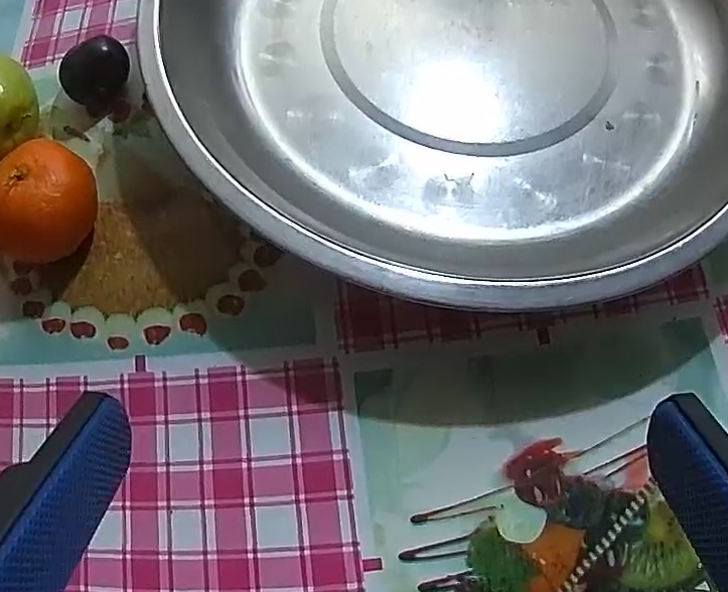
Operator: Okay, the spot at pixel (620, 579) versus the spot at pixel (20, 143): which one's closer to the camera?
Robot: spot at pixel (620, 579)
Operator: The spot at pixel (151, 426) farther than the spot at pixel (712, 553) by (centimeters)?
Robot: 9.7
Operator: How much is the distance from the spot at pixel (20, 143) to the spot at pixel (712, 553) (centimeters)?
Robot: 22.8
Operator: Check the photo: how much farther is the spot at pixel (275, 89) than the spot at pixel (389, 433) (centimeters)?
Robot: 3.3
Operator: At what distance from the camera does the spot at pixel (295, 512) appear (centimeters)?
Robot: 16.4
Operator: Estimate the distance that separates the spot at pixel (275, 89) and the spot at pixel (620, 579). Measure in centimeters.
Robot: 19.2
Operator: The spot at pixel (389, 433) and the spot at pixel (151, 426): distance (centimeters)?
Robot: 7.1
